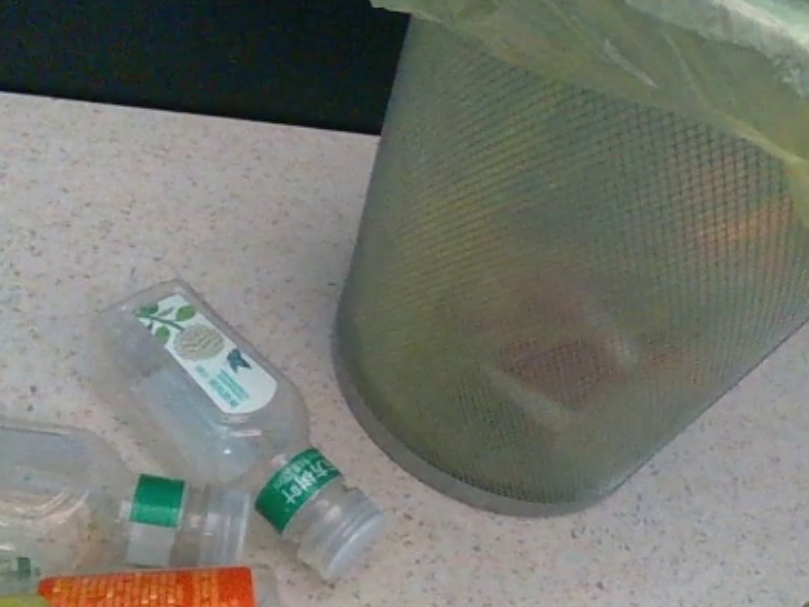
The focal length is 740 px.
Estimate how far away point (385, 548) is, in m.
0.375
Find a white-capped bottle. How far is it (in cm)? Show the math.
Pixel: (223, 419)
Endpoints: (107, 310), (364, 552)
Size in pixels = √((364 − 107)² + (552 − 310)²) = 353 px
Actual size ≈ 16.5 cm
Distance = focal length × actual size ÷ size in pixels = 740 × 16.5 ÷ 353 = 34.6 cm
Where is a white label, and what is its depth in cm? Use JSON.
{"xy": [240, 387], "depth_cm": 33.8}
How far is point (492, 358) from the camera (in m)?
0.330
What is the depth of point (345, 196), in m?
0.560
